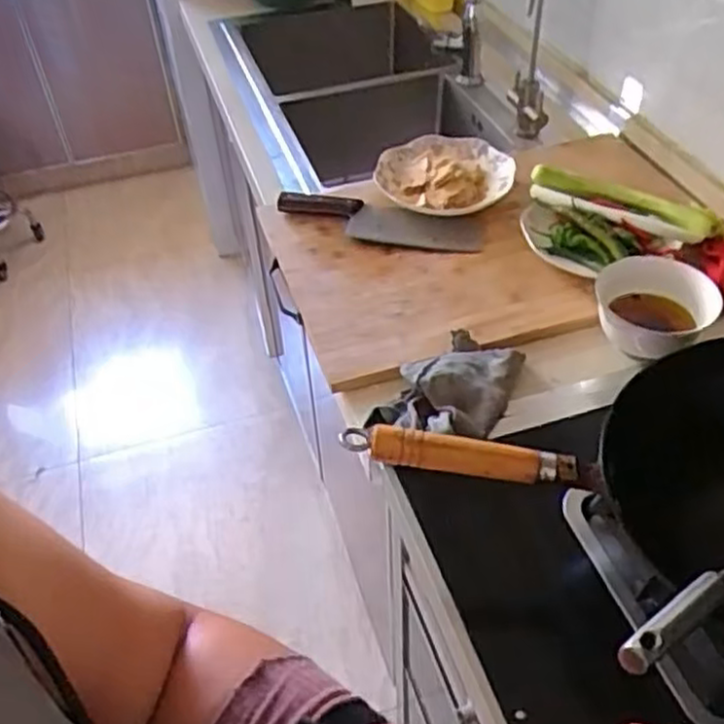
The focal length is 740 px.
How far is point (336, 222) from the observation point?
1.040 meters

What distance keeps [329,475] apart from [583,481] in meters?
1.256

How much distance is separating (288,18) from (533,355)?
1.051 m

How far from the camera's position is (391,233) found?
3.347 ft

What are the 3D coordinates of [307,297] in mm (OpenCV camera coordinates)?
(-69, -82, 945)

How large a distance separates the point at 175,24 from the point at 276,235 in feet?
3.902

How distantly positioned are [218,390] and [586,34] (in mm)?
1219

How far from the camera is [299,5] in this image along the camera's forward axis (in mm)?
1550

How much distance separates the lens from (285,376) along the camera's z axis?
1.802m

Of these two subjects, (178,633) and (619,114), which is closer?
(178,633)

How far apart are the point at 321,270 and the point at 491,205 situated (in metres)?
0.258

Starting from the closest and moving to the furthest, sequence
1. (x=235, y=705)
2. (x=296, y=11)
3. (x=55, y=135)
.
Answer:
(x=235, y=705)
(x=296, y=11)
(x=55, y=135)

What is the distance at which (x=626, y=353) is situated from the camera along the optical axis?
835 mm

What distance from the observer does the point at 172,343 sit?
2134 millimetres

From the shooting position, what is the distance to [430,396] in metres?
0.792

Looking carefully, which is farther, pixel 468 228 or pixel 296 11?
pixel 296 11

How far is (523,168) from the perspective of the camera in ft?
3.907

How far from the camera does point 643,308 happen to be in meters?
0.889

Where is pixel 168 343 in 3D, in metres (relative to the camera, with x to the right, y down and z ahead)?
(-0.558, -0.055, 2.143)

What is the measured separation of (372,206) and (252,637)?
75.0 centimetres

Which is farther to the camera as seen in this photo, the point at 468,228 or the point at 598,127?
the point at 598,127

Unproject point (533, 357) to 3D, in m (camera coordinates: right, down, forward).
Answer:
(0.203, -0.005, 0.876)

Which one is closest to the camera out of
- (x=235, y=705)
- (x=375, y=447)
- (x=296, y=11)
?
(x=235, y=705)
